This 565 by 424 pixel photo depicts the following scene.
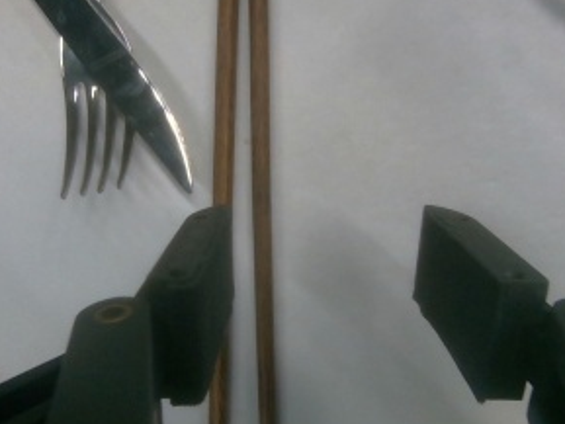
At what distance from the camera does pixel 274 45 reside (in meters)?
0.140

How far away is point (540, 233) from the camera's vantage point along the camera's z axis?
0.439ft

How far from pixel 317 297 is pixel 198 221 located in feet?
0.186

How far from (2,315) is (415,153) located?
14.2 cm

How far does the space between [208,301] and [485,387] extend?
5.1 centimetres

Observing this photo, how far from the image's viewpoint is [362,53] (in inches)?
5.48

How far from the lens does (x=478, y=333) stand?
7.4 cm

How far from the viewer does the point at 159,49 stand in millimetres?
141

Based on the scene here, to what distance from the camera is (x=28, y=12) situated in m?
0.143

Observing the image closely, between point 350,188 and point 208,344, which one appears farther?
point 350,188

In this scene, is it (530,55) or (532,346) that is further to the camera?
(530,55)

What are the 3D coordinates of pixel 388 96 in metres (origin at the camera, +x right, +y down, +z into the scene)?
(0.035, -0.038, 0.138)

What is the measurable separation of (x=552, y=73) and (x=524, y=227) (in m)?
0.052

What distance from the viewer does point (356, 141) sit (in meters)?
0.137

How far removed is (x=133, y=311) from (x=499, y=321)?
0.193 ft

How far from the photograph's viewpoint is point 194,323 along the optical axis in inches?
2.77

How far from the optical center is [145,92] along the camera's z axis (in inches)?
5.41

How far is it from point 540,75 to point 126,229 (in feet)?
0.473

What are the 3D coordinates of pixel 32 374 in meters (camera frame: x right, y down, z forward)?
(-0.037, 0.024, 0.064)

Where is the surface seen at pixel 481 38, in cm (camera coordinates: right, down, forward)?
(6.6, -5.8, 13.8)
